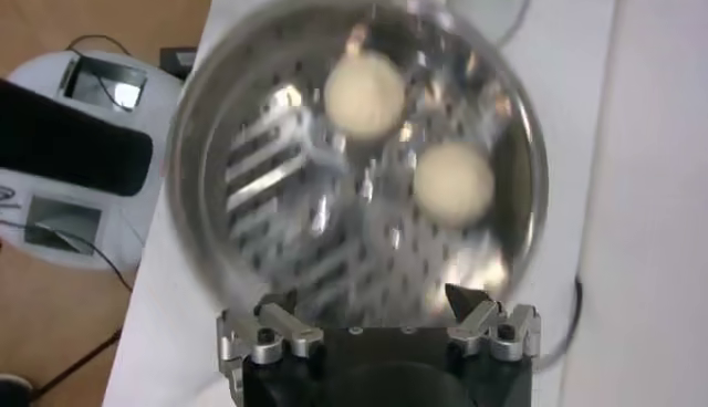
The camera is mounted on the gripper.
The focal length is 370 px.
Query: Give me the depth of the steamer near (333, 233).
Result: Around 34.2 cm
Query: What's the depth to the spot at (665, 314)?
Result: Around 42.3 cm
Query: Compare the depth of the spot at (222, 40) and the spot at (280, 191). Which is farther?
Result: The spot at (280, 191)
